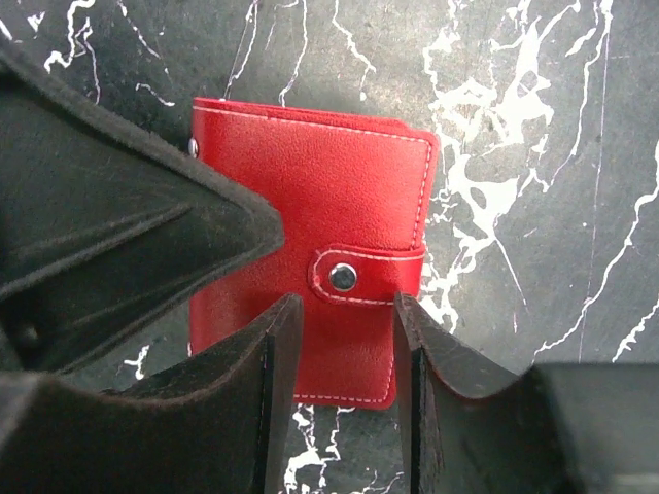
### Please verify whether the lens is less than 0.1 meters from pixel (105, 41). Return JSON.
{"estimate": false}

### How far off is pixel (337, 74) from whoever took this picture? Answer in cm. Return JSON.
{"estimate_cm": 15.2}

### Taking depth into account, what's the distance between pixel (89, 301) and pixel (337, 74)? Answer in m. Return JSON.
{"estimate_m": 0.102}

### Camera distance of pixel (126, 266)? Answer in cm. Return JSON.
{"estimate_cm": 11.5}

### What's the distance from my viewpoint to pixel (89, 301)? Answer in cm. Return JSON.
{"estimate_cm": 11.1}

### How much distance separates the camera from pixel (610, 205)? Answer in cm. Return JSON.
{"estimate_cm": 16.2}

